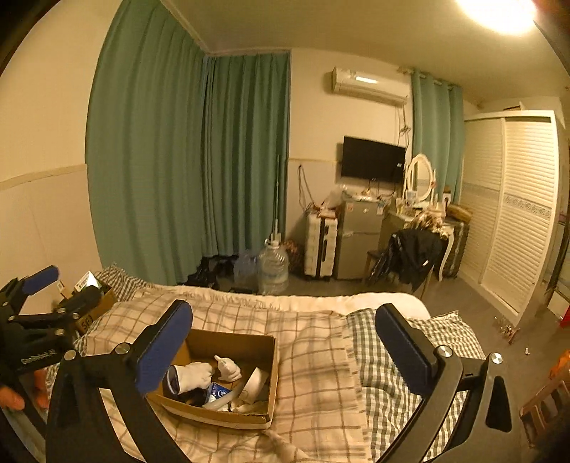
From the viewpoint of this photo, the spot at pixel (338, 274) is 83.7 inches away.
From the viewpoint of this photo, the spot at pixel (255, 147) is 85.4 inches away.
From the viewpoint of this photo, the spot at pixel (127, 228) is 42.1 inches away.
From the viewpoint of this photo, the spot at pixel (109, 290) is 22.2 inches away.
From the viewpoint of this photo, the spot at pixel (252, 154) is 86.0 inches away.
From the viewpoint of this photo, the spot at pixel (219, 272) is 85.9 inches away.
